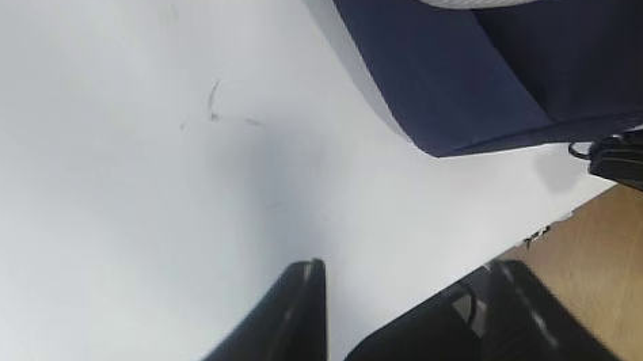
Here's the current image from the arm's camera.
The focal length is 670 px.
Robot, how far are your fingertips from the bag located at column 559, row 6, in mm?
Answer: Looks like 159 mm.
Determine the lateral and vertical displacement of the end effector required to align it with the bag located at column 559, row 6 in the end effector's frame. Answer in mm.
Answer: It's 57 mm right and 28 mm up.
